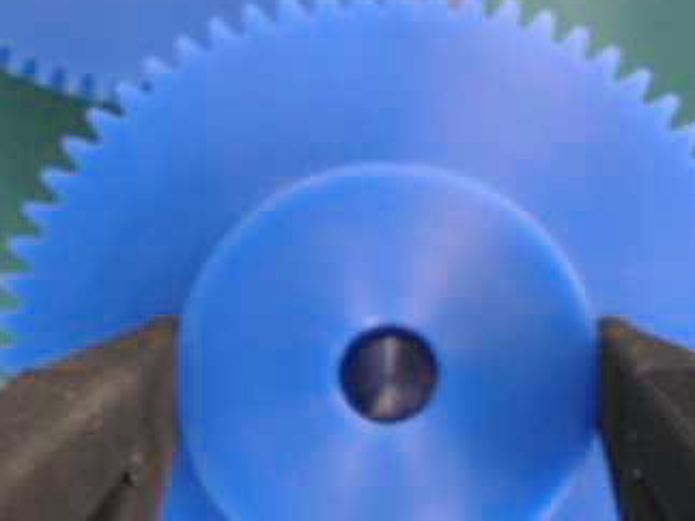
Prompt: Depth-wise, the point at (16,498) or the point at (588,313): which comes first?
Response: point at (16,498)

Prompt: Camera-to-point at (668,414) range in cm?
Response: 12.7

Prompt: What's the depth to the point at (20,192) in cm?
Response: 23.5

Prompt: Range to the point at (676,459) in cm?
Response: 12.0

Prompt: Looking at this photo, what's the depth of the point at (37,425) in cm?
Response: 11.8

